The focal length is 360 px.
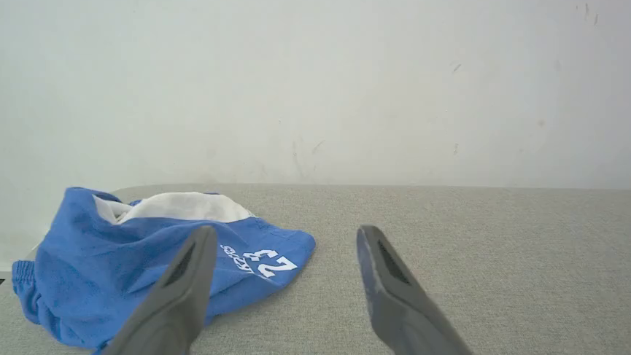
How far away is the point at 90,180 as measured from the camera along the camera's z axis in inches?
25.88

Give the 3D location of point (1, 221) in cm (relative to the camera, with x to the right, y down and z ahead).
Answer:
(-66.8, 9.1, 71.2)

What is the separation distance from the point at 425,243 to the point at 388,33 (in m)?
0.323

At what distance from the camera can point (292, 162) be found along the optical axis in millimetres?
634

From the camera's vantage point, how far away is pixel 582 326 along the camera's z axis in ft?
0.852

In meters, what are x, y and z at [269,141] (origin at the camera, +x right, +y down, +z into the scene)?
(-0.079, -0.061, 0.616)

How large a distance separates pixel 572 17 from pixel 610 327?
0.447m

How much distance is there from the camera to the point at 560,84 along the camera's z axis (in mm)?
564

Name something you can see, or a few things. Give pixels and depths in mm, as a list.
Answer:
- garment (119,271): 227 mm

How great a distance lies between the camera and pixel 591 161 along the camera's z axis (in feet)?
2.055

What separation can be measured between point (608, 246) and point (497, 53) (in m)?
0.318

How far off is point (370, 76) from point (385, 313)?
0.520 meters

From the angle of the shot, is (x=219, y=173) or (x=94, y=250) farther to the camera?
(x=219, y=173)

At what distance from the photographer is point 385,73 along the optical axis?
55.9 centimetres

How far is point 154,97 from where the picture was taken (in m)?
0.579

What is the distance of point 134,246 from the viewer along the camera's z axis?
23.0 centimetres

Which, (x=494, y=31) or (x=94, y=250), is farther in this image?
(x=494, y=31)

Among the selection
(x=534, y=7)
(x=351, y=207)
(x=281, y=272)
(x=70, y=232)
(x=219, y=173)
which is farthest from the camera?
(x=219, y=173)
